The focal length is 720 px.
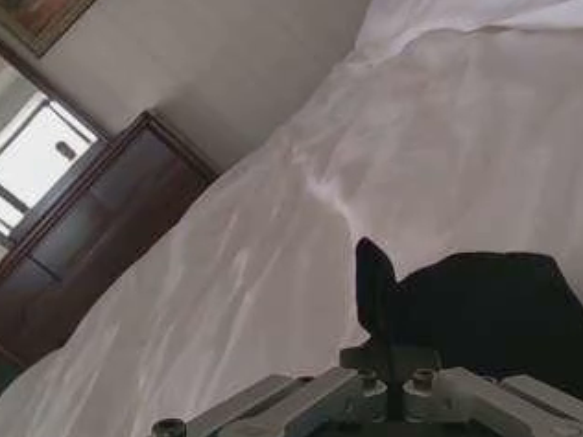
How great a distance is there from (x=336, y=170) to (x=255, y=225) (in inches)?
7.54

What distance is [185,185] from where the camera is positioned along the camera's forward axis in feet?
9.763

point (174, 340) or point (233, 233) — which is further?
point (233, 233)

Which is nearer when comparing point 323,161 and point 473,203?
point 473,203

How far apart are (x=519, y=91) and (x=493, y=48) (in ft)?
0.416

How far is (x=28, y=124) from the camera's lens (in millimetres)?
3269

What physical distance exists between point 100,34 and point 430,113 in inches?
113.90

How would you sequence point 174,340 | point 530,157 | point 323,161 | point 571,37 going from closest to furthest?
point 530,157, point 571,37, point 174,340, point 323,161

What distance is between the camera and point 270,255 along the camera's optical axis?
737mm

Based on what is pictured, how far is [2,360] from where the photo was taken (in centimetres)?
329.1

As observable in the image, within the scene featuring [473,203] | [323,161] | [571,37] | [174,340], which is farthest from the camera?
[323,161]

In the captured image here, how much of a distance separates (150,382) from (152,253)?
77.0 cm

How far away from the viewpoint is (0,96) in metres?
3.233

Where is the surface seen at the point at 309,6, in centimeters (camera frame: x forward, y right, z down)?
(335.1, 8.6, -99.4)

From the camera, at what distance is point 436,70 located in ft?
2.357

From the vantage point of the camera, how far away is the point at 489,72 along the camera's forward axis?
1.912ft

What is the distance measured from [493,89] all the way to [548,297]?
0.304 metres

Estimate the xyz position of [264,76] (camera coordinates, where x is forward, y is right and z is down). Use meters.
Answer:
(3.383, -0.119, -0.666)

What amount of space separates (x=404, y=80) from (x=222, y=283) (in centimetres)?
30.1

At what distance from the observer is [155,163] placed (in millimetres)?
2951

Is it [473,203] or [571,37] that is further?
[571,37]

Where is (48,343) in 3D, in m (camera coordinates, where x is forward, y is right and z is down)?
(3.009, -0.969, 0.504)

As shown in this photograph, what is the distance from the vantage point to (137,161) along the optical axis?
294.2cm
